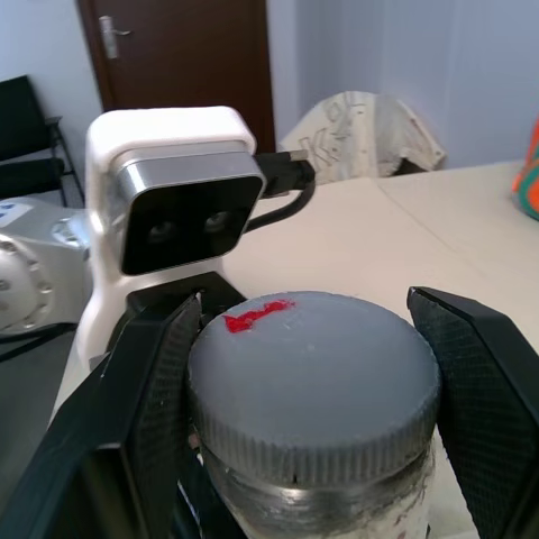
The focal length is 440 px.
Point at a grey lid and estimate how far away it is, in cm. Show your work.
Pixel: (317, 395)
Edge pixels: (190, 389), (438, 389)
Span in pixels = 438 - 190 = 248 px
Real span: about 4.3 cm
Depth = focal length * real span / span in pixels = 440 * 4.3 / 248 = 7.6 cm
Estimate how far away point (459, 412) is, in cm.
7.8
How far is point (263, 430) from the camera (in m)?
0.070
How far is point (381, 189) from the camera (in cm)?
66.0
